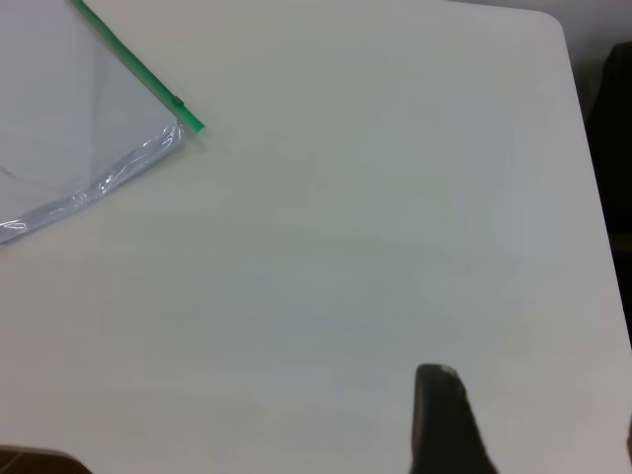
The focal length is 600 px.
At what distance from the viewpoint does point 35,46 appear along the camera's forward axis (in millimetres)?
634

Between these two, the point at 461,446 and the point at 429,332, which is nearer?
the point at 461,446

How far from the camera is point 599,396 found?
1.593 ft

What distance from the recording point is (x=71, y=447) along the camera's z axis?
0.437 metres

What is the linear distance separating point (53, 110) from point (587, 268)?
52.5 centimetres

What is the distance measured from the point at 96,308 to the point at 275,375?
0.156 m

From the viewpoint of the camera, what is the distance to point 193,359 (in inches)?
18.76

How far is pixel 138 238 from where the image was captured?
528mm

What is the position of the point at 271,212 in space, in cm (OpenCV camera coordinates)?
(-3.6, -2.7, 55.2)

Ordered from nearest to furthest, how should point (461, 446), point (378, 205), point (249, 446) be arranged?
point (461, 446) → point (249, 446) → point (378, 205)

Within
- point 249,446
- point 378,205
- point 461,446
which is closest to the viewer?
point 461,446

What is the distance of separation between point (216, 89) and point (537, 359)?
402 millimetres

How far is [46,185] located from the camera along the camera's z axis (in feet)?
1.799

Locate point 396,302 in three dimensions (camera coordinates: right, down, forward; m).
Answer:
(0.074, 0.052, 0.515)

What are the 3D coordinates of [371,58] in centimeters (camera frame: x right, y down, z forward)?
(6.7, -20.2, 66.3)

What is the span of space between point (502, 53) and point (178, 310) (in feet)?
1.513

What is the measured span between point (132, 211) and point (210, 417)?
200 millimetres

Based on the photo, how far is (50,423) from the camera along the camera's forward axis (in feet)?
1.459

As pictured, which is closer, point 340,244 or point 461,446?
point 461,446

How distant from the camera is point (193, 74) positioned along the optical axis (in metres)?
0.631

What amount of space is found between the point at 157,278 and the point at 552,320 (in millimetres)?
338

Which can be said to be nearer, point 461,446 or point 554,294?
point 461,446

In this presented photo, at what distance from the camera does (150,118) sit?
59.7 centimetres
